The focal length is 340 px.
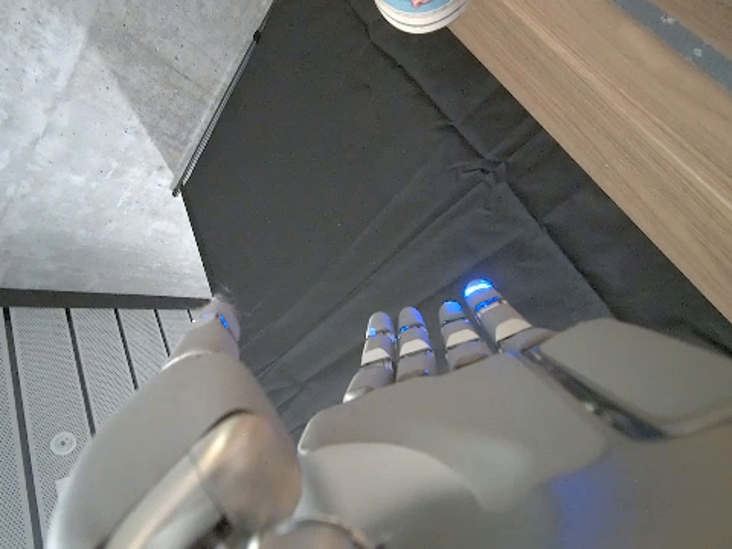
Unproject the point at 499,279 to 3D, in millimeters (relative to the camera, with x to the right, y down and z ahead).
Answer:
(215, 10, 598)

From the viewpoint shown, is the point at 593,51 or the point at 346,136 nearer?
the point at 593,51

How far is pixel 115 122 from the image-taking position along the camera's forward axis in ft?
3.05

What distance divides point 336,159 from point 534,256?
452 millimetres

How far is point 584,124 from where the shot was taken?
0.39 metres

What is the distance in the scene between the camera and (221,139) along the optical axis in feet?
3.45

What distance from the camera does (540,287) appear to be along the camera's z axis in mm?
568

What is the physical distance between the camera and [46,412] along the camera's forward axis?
1.02 metres

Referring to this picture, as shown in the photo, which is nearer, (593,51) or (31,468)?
(593,51)

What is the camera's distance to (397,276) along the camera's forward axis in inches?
27.24

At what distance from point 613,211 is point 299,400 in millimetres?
670

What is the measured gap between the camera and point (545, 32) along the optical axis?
342 mm

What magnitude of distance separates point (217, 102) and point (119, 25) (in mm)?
318

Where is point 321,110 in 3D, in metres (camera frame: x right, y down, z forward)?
(-0.114, -0.360, 0.823)

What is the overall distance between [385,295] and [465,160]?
0.27m

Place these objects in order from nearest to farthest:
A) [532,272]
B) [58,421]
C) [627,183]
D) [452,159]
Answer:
[627,183] < [532,272] < [452,159] < [58,421]

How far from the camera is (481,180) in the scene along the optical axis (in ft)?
2.03

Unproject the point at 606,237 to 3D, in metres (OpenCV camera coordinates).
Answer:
(0.329, -0.046, 0.528)

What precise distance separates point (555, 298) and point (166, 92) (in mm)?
1099

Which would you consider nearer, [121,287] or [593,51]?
[593,51]

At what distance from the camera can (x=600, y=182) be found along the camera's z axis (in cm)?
45.4

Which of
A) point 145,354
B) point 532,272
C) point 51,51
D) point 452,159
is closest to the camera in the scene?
point 532,272

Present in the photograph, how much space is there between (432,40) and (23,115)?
39.98 inches
